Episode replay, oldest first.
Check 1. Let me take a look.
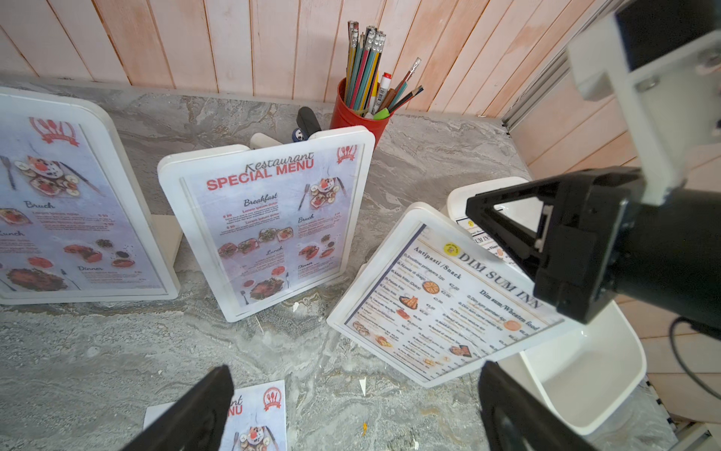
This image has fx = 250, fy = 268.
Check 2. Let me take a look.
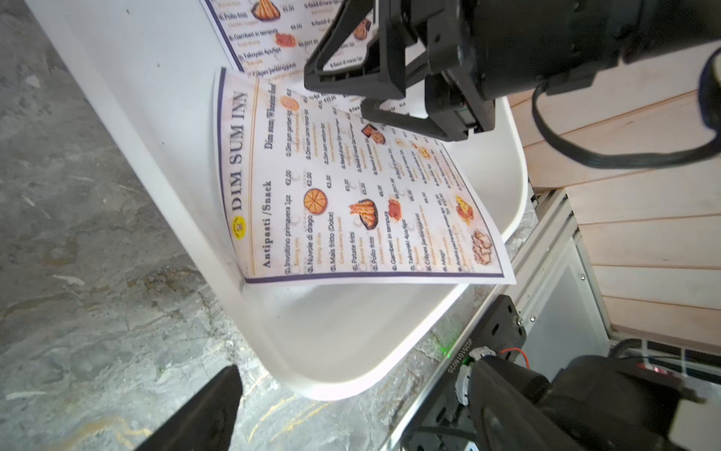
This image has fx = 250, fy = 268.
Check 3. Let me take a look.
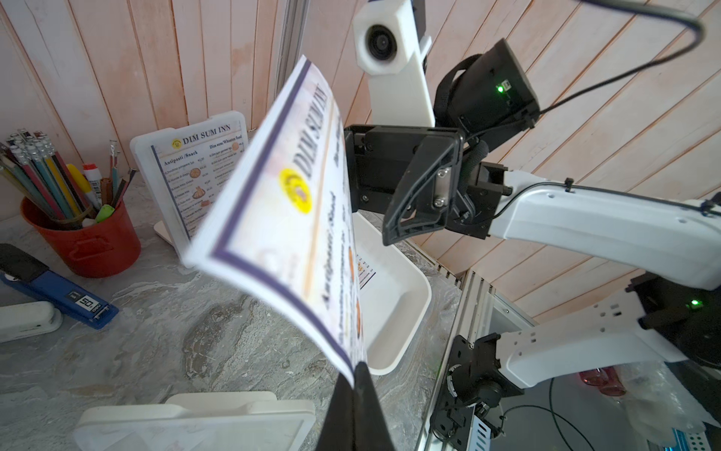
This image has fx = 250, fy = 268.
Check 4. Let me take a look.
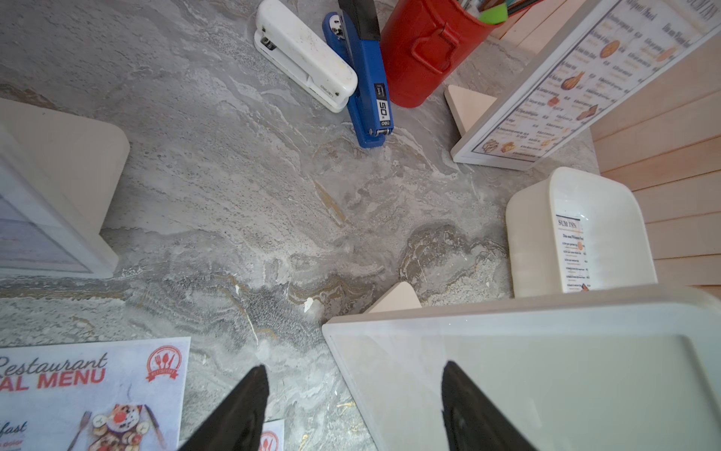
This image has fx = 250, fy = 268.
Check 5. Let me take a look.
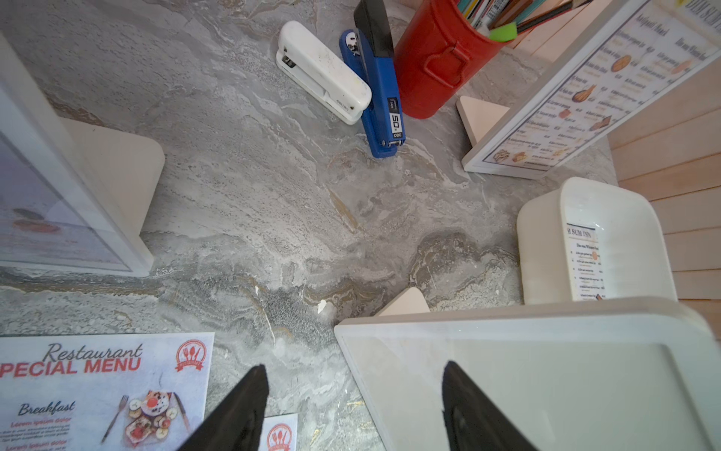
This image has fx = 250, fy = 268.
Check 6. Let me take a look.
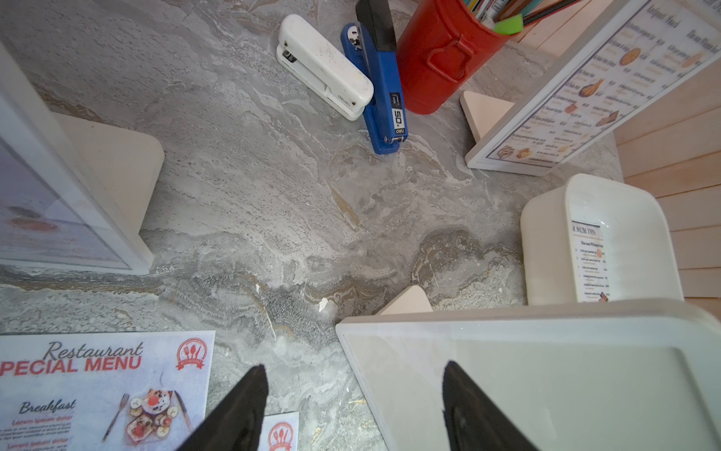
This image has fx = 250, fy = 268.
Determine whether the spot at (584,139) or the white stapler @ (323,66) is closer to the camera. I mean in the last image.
Comparing how far the spot at (584,139) and the white stapler @ (323,66) are from the camera, the nearer is the white stapler @ (323,66).
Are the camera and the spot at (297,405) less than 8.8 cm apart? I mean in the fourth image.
No
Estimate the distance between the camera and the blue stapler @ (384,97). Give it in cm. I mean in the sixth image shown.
Along the camera's viewing axis, the blue stapler @ (384,97) is 25.8 cm out.
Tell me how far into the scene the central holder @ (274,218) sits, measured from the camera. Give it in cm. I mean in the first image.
The distance from the camera to the central holder @ (274,218) comes out to 23.0 cm.
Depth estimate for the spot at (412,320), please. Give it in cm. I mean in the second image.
From where the picture was taken, the spot at (412,320) is about 16.0 cm away.
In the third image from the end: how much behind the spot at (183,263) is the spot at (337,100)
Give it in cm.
Along the viewing axis, the spot at (337,100) lies beyond the spot at (183,263) by 5.8 cm.
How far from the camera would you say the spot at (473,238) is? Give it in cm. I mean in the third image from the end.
The spot at (473,238) lies at roughly 32.6 cm from the camera.
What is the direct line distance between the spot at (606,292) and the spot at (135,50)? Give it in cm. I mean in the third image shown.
The distance from the spot at (606,292) to the spot at (135,50) is 105.2 cm.
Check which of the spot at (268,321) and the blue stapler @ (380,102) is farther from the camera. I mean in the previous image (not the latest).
When the spot at (268,321) and the blue stapler @ (380,102) are compared by camera distance, the farther is the blue stapler @ (380,102).
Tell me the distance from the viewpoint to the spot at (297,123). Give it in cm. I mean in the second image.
Judging by eye, the spot at (297,123) is 18.6 cm from the camera.
